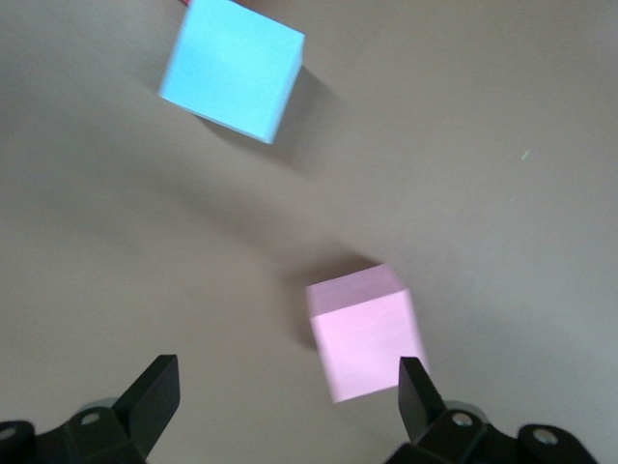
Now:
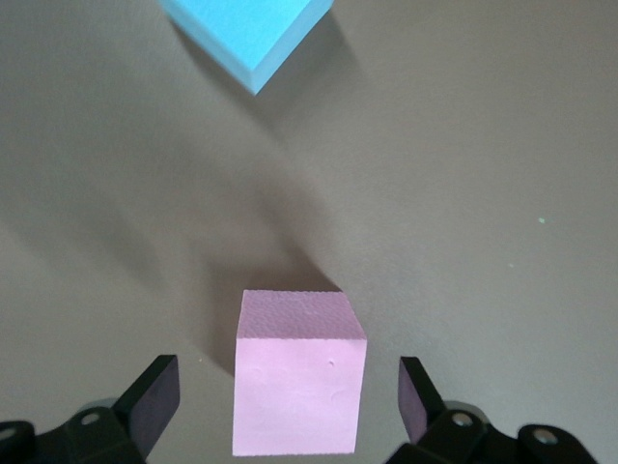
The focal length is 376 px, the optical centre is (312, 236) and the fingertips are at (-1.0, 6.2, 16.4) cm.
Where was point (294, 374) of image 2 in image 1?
[361, 331]
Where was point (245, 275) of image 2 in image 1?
[305, 275]
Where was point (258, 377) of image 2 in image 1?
[335, 341]
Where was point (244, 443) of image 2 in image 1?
[341, 391]
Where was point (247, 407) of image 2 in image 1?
[334, 364]
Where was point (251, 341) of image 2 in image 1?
[321, 317]
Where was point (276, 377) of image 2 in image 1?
[349, 337]
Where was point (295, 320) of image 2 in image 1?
[350, 294]
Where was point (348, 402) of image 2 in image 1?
[407, 340]
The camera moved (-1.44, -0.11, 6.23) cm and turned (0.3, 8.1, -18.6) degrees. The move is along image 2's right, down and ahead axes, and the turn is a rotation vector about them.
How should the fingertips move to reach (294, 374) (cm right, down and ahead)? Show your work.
In image 1: (361, 331)
Lens distortion: small
Without the rotation = (361, 331) rotated by (-0.3, -8.1, 18.6) degrees = (275, 335)
Parallax in y = 335 - 374 = -39 px
Pixels from centre = 335 - 236 = 99 px
Depth = (focal length * move down - pixels from centre * move ahead) / parallax = (376 * (-0.11) - 99 * 6.23) / (-39) = (-41.36 - 616.77) / (-39) = -658.13 / (-39) = 16.9 cm
Right of the camera = (x - centre x) * depth / focal length = (294 - 312) * 16.9 / 376 = -0.8 cm
Down from the camera = (y - centre y) * depth / focal length = (374 - 236) * 16.9 / 376 = 6.2 cm
From the fingertips = (right, down, depth) - fingertips = (-0.8, 6.2, 16.9) - (-1.0, 6.2, 16.4) = (0.2, 0.0, 0.5) cm
Between the fingers? yes
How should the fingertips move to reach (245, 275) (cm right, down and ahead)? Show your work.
In image 1: (305, 275)
Lens distortion: small, but the shift is too small to rely on once the turn is undone
Depth by eye ~ 21.7 cm
Right of the camera = (x - centre x) * depth / focal length = (245 - 312) * 21.7 / 376 = -3.9 cm
Down from the camera = (y - centre y) * depth / focal length = (275 - 236) * 21.7 / 376 = 2.3 cm
From the fingertips = (right, down, depth) - fingertips = (-3.9, 2.3, 21.7) - (-1.0, 6.2, 16.4) = (-2.9, -3.9, 5.3) cm
Between the fingers? no
